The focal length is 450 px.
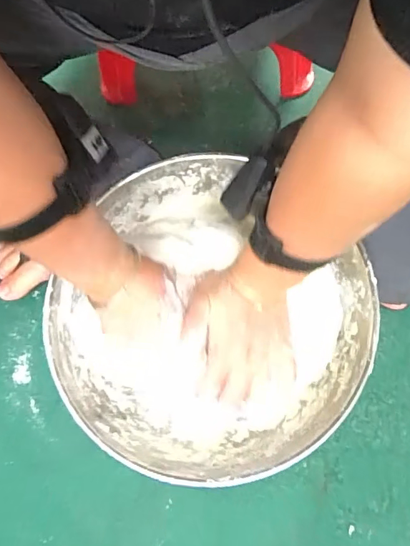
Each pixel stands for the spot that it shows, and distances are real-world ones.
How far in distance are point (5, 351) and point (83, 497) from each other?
17.4 centimetres

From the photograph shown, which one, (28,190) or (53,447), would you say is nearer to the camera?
(28,190)

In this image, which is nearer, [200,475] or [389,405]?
[200,475]

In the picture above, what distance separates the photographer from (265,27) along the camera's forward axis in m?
0.30

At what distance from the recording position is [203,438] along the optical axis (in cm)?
47.4

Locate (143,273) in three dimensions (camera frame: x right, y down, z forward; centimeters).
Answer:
(-5.3, 0.0, 39.9)

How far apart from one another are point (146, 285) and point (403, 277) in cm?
26.7

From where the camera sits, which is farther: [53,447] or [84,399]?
[53,447]

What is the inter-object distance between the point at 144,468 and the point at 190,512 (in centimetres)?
9.9

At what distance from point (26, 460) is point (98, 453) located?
0.07 meters

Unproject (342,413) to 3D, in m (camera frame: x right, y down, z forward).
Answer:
(0.117, 0.118, 0.397)

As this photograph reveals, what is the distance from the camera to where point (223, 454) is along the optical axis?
44.6 centimetres

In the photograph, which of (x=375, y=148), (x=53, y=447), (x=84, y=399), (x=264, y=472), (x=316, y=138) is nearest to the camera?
(x=375, y=148)

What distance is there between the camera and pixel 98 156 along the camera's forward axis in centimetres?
35.0

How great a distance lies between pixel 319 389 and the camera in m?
0.46

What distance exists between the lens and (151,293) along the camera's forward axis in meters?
0.40

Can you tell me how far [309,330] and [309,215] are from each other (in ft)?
0.74

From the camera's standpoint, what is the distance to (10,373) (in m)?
0.51

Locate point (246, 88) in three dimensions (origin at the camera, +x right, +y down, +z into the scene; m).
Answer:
(0.056, -0.249, 0.591)

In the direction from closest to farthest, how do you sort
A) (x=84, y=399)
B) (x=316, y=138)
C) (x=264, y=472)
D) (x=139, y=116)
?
(x=316, y=138), (x=264, y=472), (x=84, y=399), (x=139, y=116)

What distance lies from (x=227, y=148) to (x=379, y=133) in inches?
14.75

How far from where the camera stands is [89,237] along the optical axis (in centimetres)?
34.3

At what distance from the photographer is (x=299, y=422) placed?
44.4 centimetres
